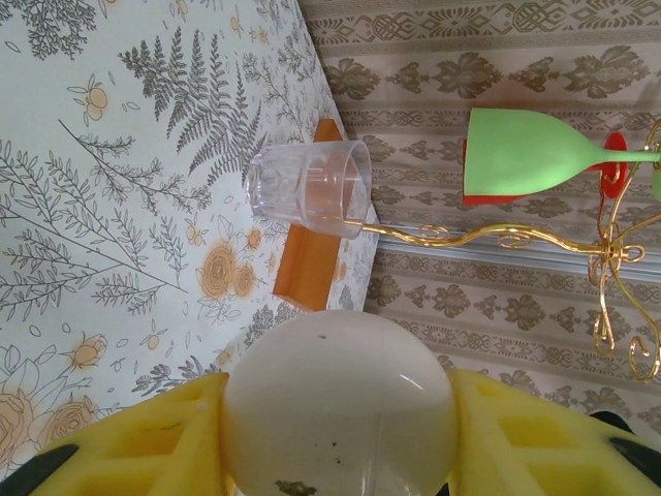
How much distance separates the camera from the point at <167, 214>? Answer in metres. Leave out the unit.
0.261

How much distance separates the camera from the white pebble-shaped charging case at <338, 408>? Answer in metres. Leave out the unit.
0.075

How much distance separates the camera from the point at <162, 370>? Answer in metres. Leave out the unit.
0.274

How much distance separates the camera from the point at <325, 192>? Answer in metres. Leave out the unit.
0.316

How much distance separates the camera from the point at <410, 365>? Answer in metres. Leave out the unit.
0.081

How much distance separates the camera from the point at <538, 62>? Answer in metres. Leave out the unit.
0.412

